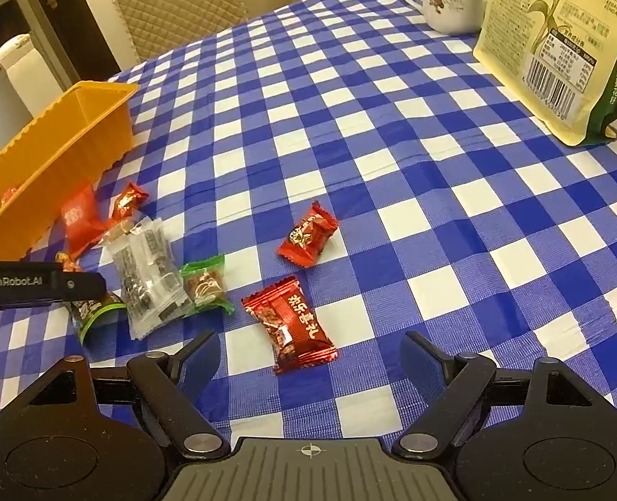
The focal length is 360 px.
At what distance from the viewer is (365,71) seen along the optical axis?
1.157ft

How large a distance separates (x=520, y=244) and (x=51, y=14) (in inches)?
138.64

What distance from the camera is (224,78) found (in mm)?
416

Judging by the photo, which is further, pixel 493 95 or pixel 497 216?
pixel 493 95

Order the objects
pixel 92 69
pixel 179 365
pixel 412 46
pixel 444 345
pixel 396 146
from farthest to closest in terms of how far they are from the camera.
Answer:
pixel 92 69
pixel 412 46
pixel 396 146
pixel 444 345
pixel 179 365

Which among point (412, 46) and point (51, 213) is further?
point (412, 46)

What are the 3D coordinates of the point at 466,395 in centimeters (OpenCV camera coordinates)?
(3.4, 3.2, 7.1)

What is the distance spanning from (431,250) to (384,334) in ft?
0.197

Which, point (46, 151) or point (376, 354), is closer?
point (376, 354)

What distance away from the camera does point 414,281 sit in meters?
0.202

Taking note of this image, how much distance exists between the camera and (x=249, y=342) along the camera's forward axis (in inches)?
7.96

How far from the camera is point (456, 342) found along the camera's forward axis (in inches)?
6.89

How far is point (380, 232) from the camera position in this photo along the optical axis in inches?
8.97

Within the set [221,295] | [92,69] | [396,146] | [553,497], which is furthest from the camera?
[92,69]

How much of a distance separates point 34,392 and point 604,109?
35.5 centimetres

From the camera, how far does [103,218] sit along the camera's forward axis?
29.9cm

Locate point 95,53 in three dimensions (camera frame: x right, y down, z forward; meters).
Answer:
(-1.823, -1.680, 2.427)

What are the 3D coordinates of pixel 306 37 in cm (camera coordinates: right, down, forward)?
(-0.3, -29.0, 44.3)

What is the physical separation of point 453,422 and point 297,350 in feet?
0.415

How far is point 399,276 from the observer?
206 millimetres

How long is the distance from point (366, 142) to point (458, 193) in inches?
3.43

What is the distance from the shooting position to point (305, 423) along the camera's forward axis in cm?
16.5

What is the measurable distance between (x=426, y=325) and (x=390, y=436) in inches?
2.45
